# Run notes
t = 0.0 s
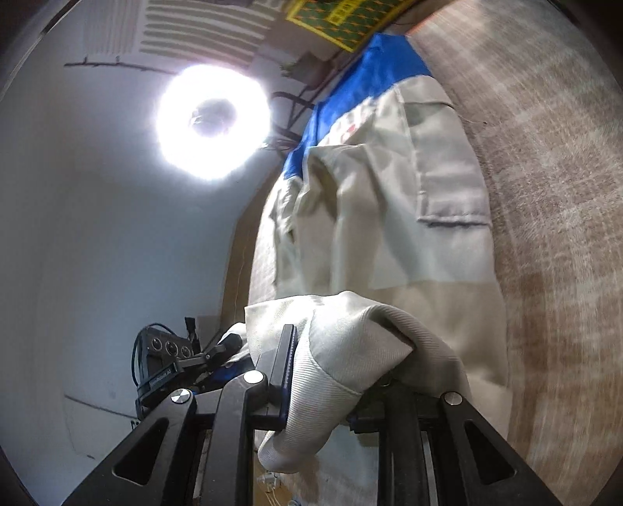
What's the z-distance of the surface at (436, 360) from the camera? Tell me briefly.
The camera is 8.0 cm from the surface at (436, 360).
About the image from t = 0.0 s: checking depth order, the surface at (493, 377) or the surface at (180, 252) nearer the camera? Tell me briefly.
The surface at (493, 377), by the look of it.
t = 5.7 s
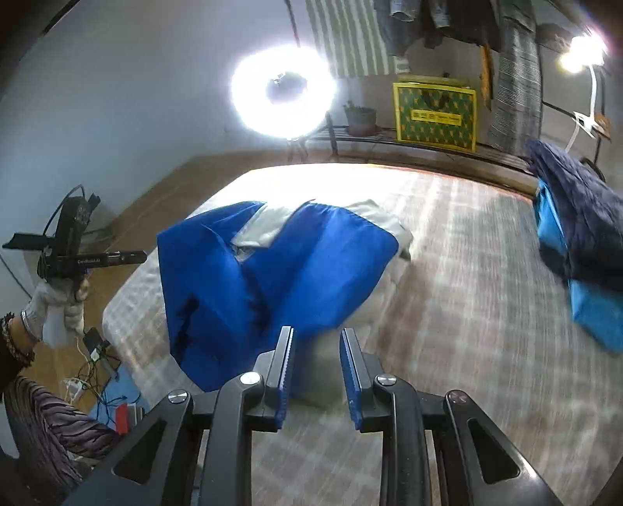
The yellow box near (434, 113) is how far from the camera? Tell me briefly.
Looks like 73.1 cm.
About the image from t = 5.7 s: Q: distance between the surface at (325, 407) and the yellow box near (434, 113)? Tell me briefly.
Around 104.9 cm.
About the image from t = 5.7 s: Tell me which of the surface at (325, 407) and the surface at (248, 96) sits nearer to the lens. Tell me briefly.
It's the surface at (325, 407).
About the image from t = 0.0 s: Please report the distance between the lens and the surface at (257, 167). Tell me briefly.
Its depth is about 192.2 cm.
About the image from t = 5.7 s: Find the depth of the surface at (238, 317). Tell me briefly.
Looks like 24.0 cm.
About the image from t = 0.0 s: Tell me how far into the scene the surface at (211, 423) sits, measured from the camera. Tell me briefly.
It's roughly 6.7 cm from the lens.
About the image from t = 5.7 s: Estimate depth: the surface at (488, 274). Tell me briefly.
The depth is 27.4 cm.
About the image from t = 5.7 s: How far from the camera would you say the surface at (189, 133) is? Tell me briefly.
I'd say 183.3 cm.
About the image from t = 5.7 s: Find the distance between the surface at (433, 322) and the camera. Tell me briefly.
It's 25.1 cm away.
